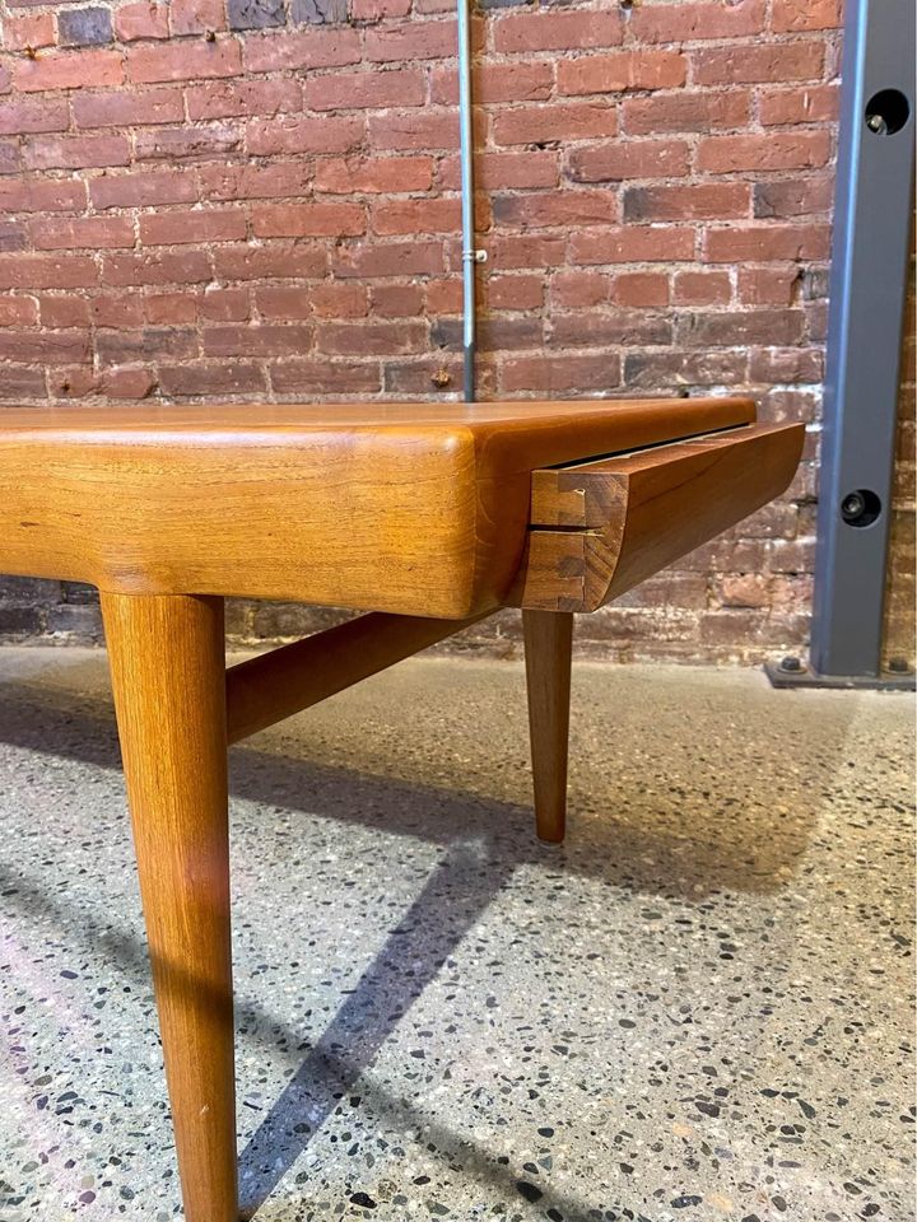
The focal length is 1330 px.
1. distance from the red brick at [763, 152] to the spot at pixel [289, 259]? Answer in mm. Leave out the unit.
830
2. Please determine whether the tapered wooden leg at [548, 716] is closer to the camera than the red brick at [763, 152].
Yes.
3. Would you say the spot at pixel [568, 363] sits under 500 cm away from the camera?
Yes.
